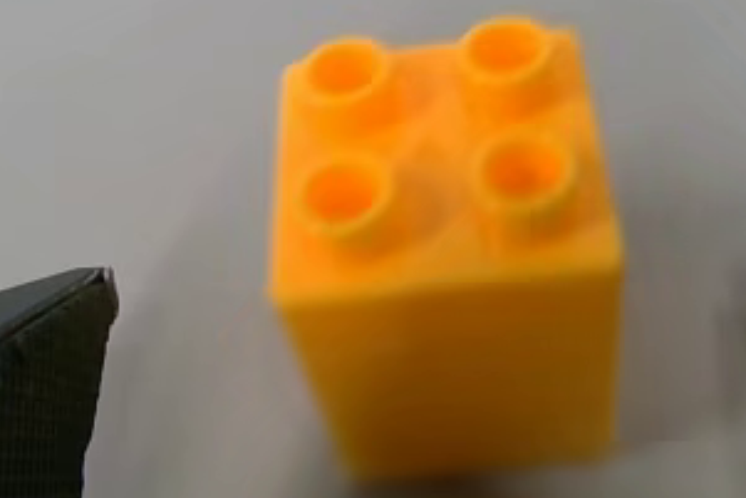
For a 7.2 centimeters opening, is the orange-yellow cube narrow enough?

yes

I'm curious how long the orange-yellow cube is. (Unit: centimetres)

around 4.5 centimeters

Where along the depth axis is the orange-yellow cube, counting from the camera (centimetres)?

around 8.6 centimeters

